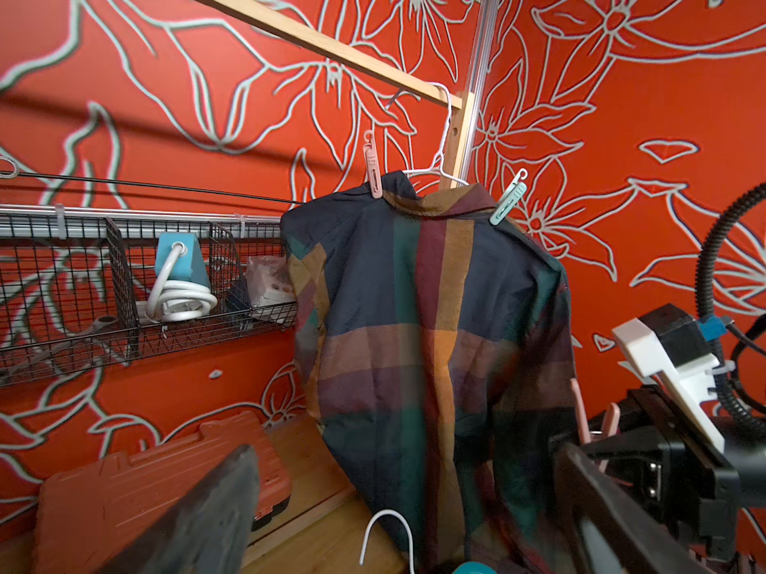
Question: Poking the mint green clothespin @ [516, 188] so it drifts toward the pink clothespin @ [373, 172]: left or right side, as the camera sees it?
Answer: right

Question: A box must be placed so both the pink clothespin @ [373, 172] and the mint green clothespin @ [516, 188] are to its right in the image. Which one should it sit just beside, the pink clothespin @ [373, 172] or the mint green clothespin @ [516, 188]?
Answer: the pink clothespin

